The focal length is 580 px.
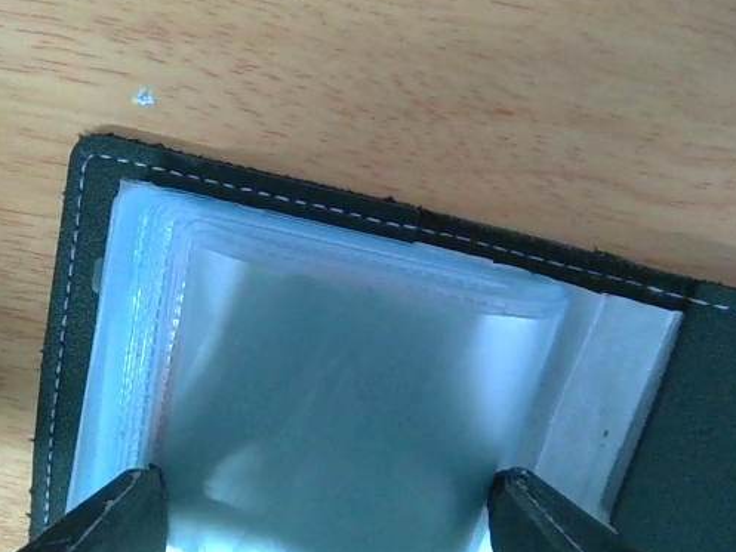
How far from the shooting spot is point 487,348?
8.6 centimetres

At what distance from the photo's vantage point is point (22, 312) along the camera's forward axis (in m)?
0.101

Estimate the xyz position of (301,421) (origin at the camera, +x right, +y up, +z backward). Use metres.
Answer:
(-0.010, -0.022, -0.086)

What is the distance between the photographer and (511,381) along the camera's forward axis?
8.8 cm

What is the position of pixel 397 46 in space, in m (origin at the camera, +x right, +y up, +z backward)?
(0.004, 0.035, -0.091)

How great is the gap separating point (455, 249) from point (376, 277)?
0.058 ft

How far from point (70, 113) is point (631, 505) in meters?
0.115

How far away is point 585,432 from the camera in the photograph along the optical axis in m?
0.097

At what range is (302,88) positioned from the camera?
0.092 meters

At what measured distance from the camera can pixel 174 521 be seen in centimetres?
9.0

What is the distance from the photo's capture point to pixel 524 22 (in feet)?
0.295

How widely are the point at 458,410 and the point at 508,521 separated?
0.019 meters

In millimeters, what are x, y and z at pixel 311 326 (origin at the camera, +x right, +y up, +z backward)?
(-8, -7, -84)

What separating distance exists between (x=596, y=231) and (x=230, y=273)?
0.191 feet

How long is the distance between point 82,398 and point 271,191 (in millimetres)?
52

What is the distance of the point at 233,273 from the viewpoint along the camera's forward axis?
0.083 meters

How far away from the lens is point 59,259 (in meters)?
0.098
